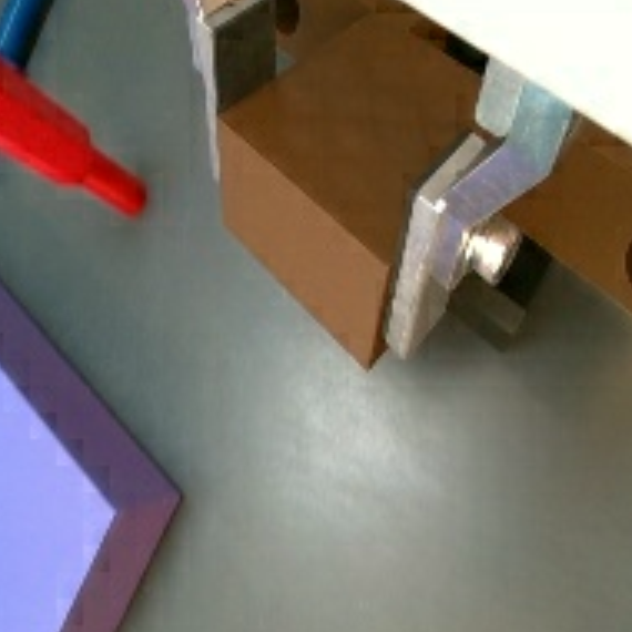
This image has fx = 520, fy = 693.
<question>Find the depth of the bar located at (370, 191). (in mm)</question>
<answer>143 millimetres</answer>
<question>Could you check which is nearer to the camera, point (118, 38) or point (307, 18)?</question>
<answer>point (307, 18)</answer>
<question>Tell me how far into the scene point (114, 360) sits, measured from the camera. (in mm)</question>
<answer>258 millimetres</answer>
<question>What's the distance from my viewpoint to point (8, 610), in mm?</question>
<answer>197 millimetres</answer>
